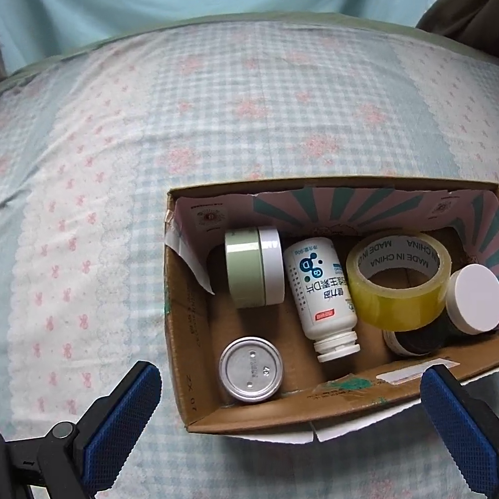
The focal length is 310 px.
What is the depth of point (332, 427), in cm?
18.4
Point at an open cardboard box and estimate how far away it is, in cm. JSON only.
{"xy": [397, 398], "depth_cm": 18.5}
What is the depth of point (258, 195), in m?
0.228
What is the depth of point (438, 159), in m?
0.372
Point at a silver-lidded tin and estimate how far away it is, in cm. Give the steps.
Pixel: (251, 370)
Endpoints: (218, 370), (283, 370)
Apparent span = 283 - 218 = 65 px
Real span ~ 5.1 cm
Depth = focal length * real span / apparent span = 310 * 5.1 / 65 = 24.3 cm
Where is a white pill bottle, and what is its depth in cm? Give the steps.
Pixel: (322, 297)
Endpoints: (304, 240), (340, 358)
Apparent span = sqrt((340 - 304)**2 + (358 - 240)**2) = 123 px
Real span ~ 10.5 cm
Depth = focal length * real span / apparent span = 310 * 10.5 / 123 = 26.5 cm
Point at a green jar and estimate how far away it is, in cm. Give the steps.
Pixel: (253, 267)
Endpoints: (250, 228), (259, 307)
Apparent span = sqrt((259 - 250)**2 + (307 - 228)**2) = 80 px
Real span ~ 6.4 cm
Depth = focal length * real span / apparent span = 310 * 6.4 / 80 = 24.8 cm
